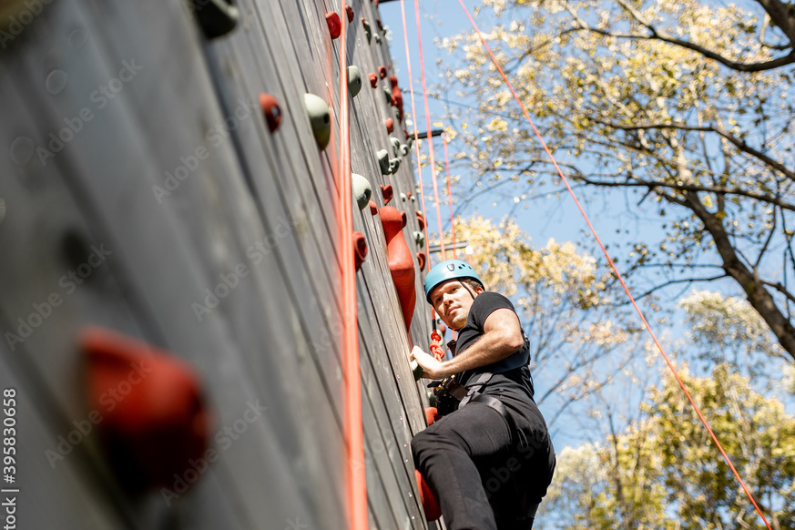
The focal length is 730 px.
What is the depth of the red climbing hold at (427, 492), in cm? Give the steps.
Endpoints: (417, 469), (434, 520)
Actual size ≈ 17.9 cm
Apparent size = √((434 - 417)² + (520 - 469)²) = 54 px
Depth = focal length · actual size / apparent size = 730 · 17.9 / 54 = 242.0 cm
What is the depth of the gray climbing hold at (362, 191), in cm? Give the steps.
Endpoints: (355, 173), (360, 209)
Actual size ≈ 12.7 cm
Apparent size = √((360 - 355)² + (209 - 173)²) = 36 px
Depth = focal length · actual size / apparent size = 730 · 12.7 / 36 = 257.5 cm
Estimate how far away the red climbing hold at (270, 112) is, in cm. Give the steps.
Endpoints: (262, 92), (275, 130)
Actual size ≈ 8.1 cm
Apparent size = √((275 - 262)² + (130 - 92)²) = 40 px
Depth = focal length · actual size / apparent size = 730 · 8.1 / 40 = 147.8 cm
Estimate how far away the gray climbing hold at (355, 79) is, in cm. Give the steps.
Endpoints: (353, 65), (355, 96)
Actual size ≈ 13.3 cm
Apparent size = √((355 - 353)² + (96 - 65)²) = 31 px
Depth = focal length · actual size / apparent size = 730 · 13.3 / 31 = 313.2 cm
